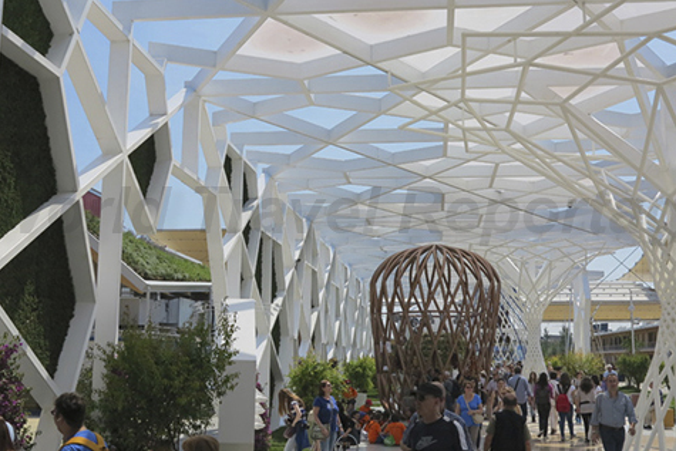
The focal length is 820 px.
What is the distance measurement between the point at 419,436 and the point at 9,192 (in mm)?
5510

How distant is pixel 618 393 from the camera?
10590 millimetres

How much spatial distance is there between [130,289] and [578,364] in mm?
17641

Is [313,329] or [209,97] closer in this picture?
[209,97]

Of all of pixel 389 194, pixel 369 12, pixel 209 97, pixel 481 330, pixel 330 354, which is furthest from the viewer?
pixel 330 354

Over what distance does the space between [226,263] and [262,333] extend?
10.7ft

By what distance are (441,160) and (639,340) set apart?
4753 centimetres

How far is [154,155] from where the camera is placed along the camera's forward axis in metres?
14.1

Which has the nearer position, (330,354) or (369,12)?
(369,12)

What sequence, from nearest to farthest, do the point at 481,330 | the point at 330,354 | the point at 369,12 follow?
the point at 369,12 → the point at 481,330 → the point at 330,354

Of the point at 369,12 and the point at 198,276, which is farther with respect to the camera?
the point at 198,276

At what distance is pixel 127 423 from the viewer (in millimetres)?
8942

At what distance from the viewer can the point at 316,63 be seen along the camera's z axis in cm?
1452

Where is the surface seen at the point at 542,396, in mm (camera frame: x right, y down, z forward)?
(4363, 3636, 17699)

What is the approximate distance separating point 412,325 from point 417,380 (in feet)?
4.05

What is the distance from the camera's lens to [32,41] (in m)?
9.50

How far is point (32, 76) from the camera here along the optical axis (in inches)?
376

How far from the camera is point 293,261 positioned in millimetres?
25422

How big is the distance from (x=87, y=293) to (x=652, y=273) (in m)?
8.27

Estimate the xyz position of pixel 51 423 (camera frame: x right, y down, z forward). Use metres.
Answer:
(-3.40, 2.35, 9.78)

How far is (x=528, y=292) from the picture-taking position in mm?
35351

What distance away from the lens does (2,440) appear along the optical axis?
16.3 ft

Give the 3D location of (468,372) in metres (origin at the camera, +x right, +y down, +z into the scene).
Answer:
(2.88, 3.23, 18.26)
